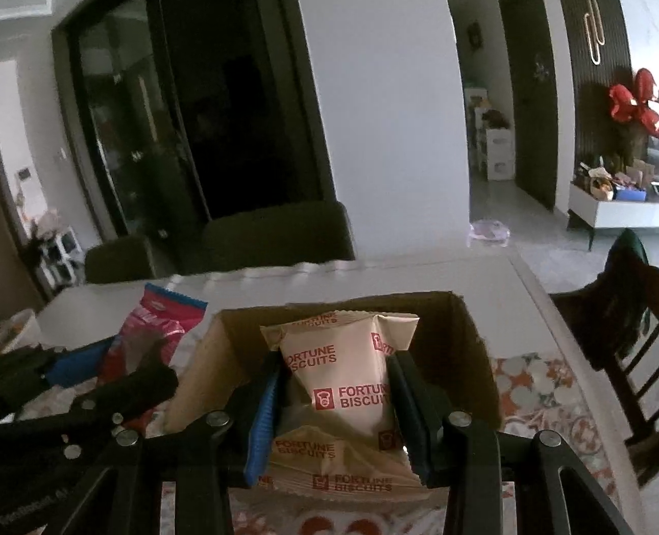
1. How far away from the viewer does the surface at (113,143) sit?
Approximately 1.463 meters
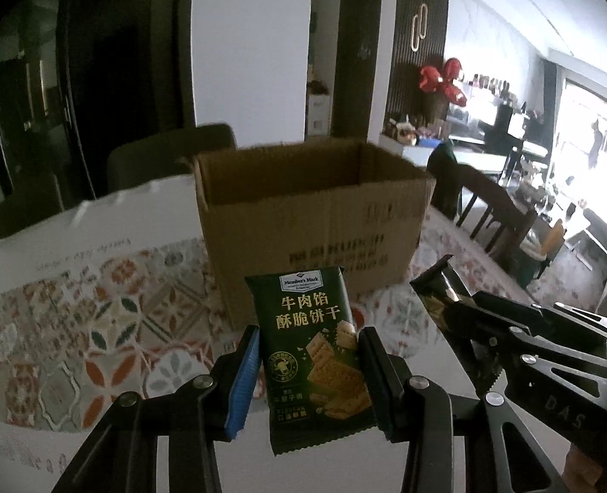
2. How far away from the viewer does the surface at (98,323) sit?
Approximately 0.263 meters
